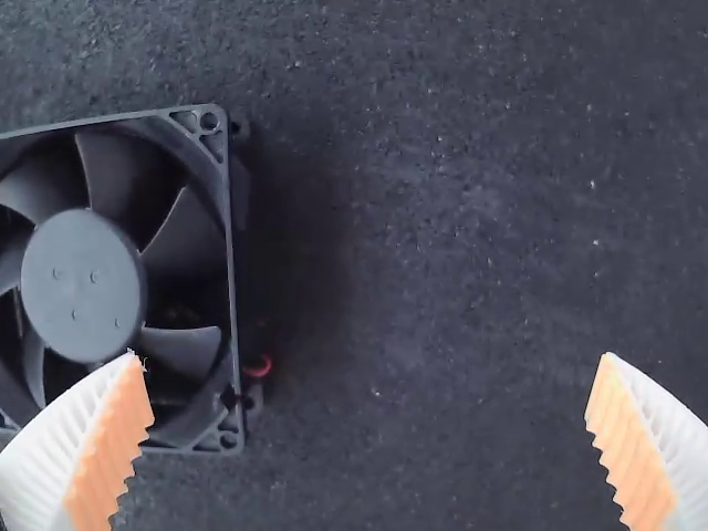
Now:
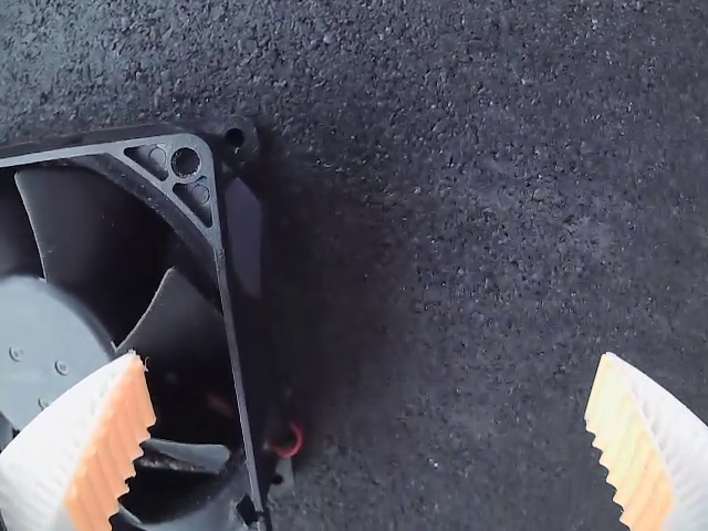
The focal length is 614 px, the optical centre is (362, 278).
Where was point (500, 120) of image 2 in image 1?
[413, 117]
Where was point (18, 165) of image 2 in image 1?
[83, 126]
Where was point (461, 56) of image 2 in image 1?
[387, 75]
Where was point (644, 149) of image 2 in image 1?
[522, 135]
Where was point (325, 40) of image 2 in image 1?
[297, 65]
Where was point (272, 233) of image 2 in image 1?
[254, 199]
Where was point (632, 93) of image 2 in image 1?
[509, 95]
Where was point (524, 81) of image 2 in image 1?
[430, 90]
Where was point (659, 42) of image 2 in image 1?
[530, 58]
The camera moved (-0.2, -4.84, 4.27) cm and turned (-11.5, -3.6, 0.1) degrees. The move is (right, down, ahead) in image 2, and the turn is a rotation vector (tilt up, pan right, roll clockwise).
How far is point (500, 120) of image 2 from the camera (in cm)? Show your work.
Same point in image 1: (413, 117)
Lens distortion: too large to triangulate
Depth by eye ~ 11.5 cm
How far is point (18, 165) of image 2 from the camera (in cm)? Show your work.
Same point in image 1: (83, 126)
Lens distortion: too large to triangulate
Depth by eye ~ 9.6 cm
